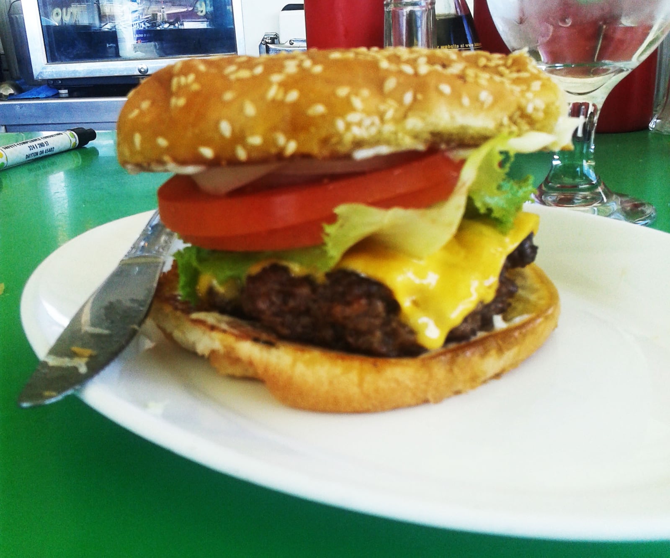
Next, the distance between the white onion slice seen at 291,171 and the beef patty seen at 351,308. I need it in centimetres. approximately 4.3 cm
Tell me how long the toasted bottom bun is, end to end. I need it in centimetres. approximately 10.8 cm
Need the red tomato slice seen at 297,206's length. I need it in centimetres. approximately 8.2 cm
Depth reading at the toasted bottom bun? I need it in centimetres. approximately 26.0 cm
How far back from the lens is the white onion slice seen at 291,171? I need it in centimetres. approximately 26.7 cm
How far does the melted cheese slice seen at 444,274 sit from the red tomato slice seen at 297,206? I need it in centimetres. approximately 4.7 cm
